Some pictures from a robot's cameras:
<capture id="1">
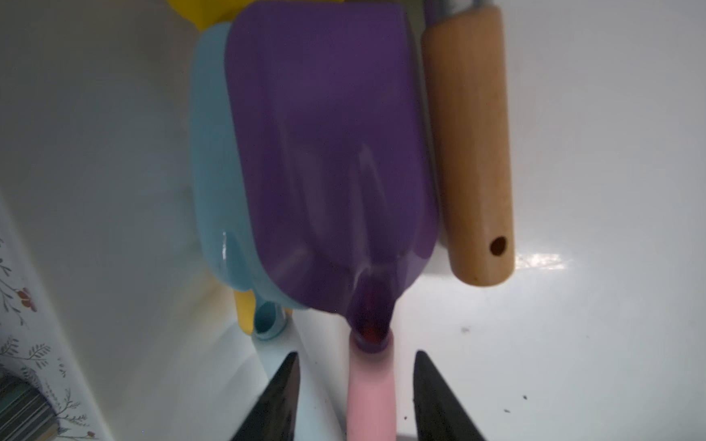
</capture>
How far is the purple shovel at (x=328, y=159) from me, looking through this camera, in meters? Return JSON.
{"result_m": 0.075}
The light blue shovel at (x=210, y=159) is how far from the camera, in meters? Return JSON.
{"result_m": 0.093}
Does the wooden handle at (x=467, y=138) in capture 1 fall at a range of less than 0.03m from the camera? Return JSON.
{"result": false}
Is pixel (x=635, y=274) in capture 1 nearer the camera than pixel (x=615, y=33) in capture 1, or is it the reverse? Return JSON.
{"result": "pixel (x=615, y=33) in capture 1"}
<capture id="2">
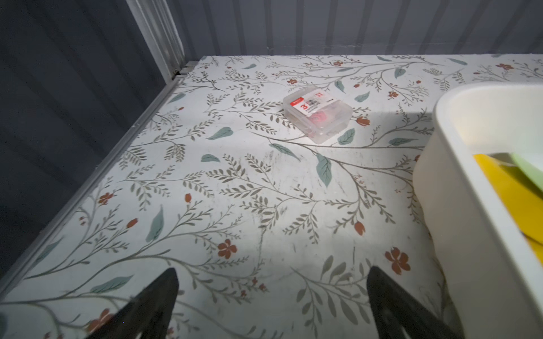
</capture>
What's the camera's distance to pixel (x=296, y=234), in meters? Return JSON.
{"result_m": 0.153}
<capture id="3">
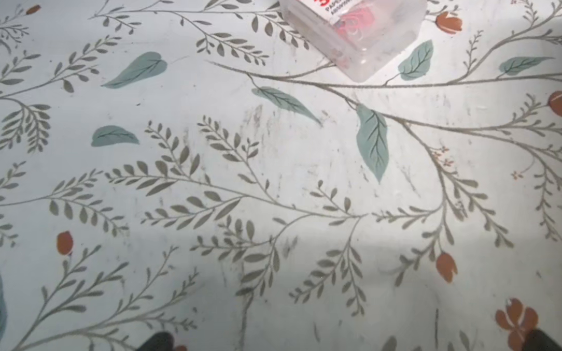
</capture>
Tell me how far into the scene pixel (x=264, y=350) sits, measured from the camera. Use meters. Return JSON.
{"result_m": 0.131}
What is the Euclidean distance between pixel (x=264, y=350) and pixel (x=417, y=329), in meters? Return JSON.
{"result_m": 0.055}
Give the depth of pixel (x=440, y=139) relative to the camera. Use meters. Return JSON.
{"result_m": 0.153}
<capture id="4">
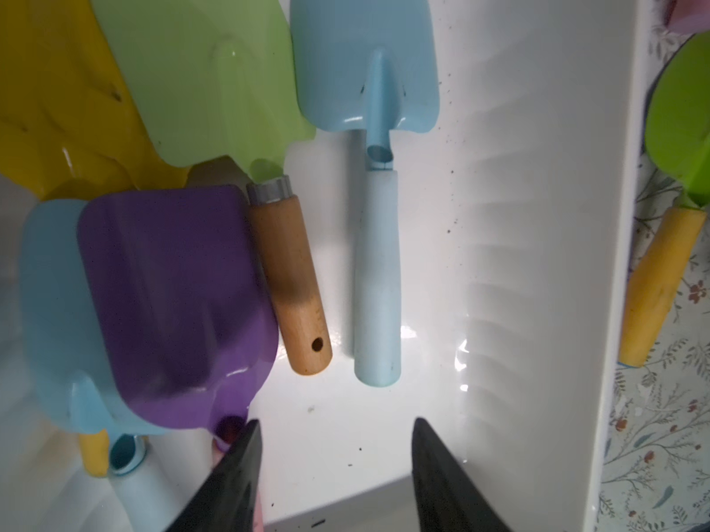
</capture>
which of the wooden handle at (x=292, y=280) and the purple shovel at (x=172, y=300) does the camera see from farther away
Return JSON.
{"result": "wooden handle"}
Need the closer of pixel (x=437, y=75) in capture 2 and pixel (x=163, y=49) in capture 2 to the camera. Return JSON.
{"result": "pixel (x=437, y=75) in capture 2"}
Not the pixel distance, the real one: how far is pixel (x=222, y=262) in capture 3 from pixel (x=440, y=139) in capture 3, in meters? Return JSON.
{"result_m": 0.108}
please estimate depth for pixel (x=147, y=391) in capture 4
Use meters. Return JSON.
{"result_m": 0.101}
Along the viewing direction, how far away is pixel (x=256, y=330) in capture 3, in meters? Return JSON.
{"result_m": 0.135}
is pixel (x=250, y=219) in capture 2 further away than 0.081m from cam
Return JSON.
{"result": true}
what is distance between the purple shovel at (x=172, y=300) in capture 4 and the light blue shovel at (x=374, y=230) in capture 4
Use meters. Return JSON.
{"result_m": 0.084}
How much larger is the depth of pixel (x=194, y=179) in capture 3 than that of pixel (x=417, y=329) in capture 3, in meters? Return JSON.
{"result_m": 0.042}
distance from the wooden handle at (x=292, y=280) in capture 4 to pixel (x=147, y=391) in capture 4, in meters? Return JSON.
{"result_m": 0.064}
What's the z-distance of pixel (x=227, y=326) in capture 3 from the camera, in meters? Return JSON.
{"result_m": 0.137}
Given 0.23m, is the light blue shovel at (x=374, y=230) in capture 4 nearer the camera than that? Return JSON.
{"result": true}
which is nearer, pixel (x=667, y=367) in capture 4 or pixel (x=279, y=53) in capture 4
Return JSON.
{"result": "pixel (x=279, y=53) in capture 4"}
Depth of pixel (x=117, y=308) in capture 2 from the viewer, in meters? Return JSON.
{"result_m": 0.130}
